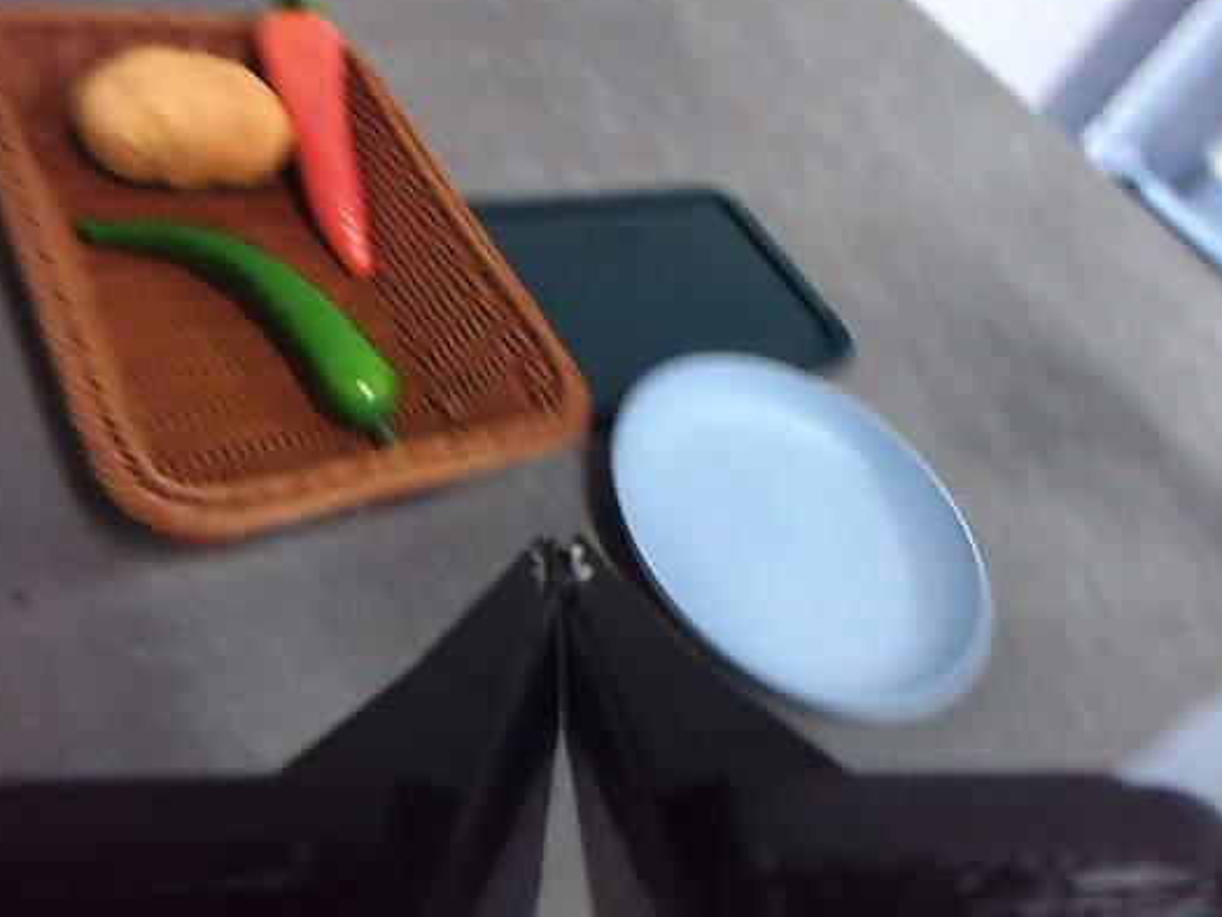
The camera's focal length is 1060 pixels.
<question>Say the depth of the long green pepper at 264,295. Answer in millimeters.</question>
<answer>451 millimeters</answer>
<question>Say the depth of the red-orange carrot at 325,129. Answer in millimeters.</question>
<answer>511 millimeters</answer>
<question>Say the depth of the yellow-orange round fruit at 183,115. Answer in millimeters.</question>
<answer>470 millimeters</answer>
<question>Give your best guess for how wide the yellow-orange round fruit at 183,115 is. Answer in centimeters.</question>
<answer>6.3 centimeters</answer>
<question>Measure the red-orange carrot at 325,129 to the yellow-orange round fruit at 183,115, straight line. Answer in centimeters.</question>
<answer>6.8 centimeters</answer>
